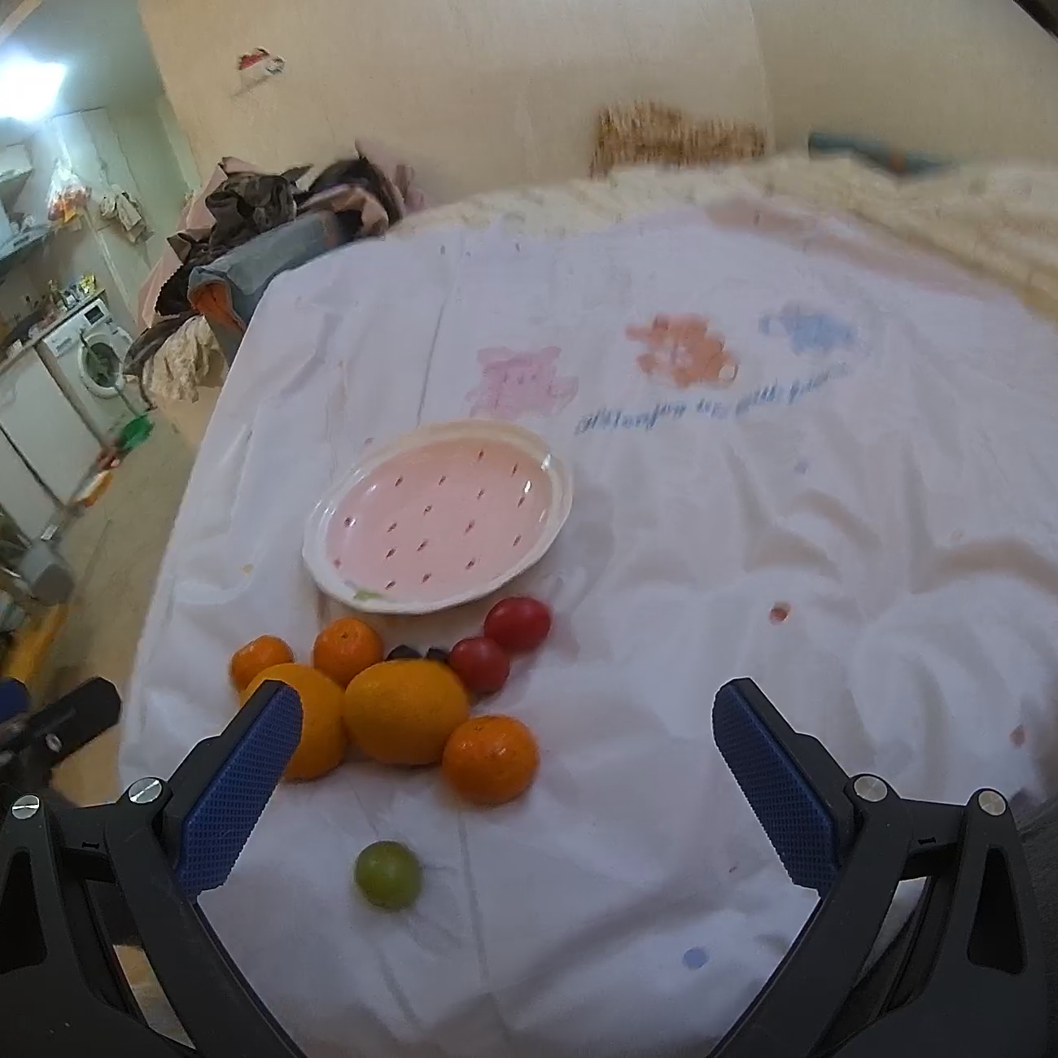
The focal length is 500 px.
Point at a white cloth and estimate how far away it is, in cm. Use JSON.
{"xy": [882, 449], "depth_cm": 29.6}
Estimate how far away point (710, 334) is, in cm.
46.5
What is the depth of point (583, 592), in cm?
29.7
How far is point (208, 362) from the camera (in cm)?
78.9
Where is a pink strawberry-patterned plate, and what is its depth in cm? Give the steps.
Pixel: (452, 509)
Opposite edges: (311, 575), (561, 462)
Apparent size = √((561 - 311)² + (575 - 462)²) = 274 px
True size ≈ 19.5 cm
Distance from the camera = focal length · true size / apparent size = 500 · 19.5 / 274 = 35.6 cm
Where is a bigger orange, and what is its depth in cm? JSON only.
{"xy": [488, 762], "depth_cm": 20.3}
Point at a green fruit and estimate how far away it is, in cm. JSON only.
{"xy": [389, 876], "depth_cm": 17.5}
